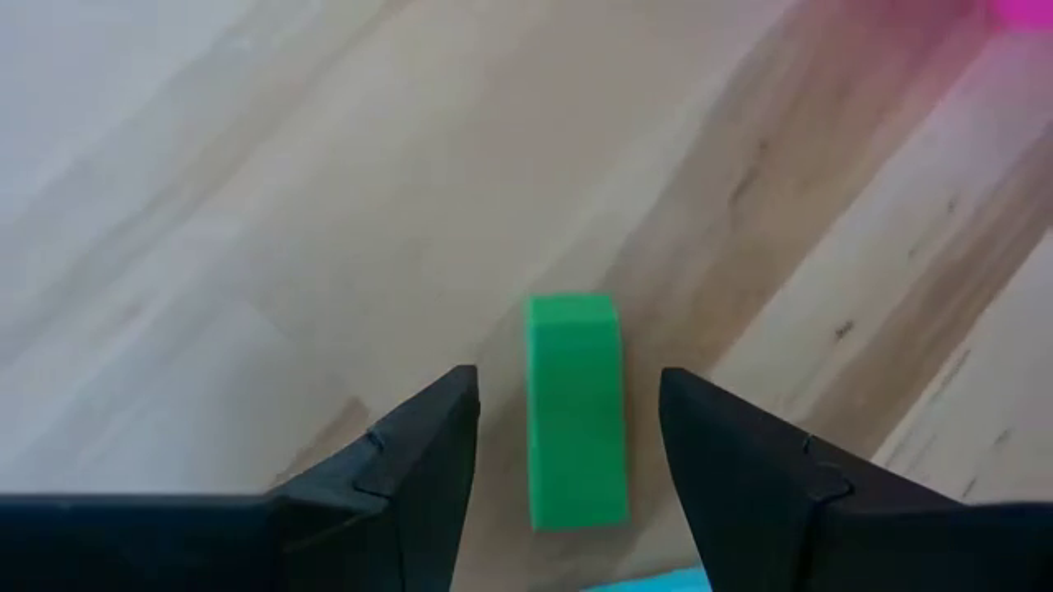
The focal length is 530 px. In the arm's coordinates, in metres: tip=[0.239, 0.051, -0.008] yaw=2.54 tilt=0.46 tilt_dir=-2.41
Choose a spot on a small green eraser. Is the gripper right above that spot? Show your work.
Small green eraser: at (579, 492)
Going straight down, the gripper lands at: (575, 392)
Error right in the image ≈ 0.001 m
Error up in the image ≈ -0.021 m
Image right, in the arm's axes = (cos(yaw), sin(yaw)) = (cos(2.54), sin(2.54)) = (-0.824, 0.566)
Image up, in the arm's axes = (-sin(yaw), cos(yaw)) = (-0.566, -0.824)
Move = error right × image right + error up × image up = 0.001 × (-0.824, 0.566) + (-0.021) × (-0.566, -0.824) = (0.011, 0.018) m
Target = tip + move = (0.239, 0.051) + (0.011, 0.018) = (0.250, 0.069) m
Length of the move = √(0.011² + 0.018²) = 0.021 m
Lined up (within 0.02 m)? 0.021 ≥ 0.02, so no
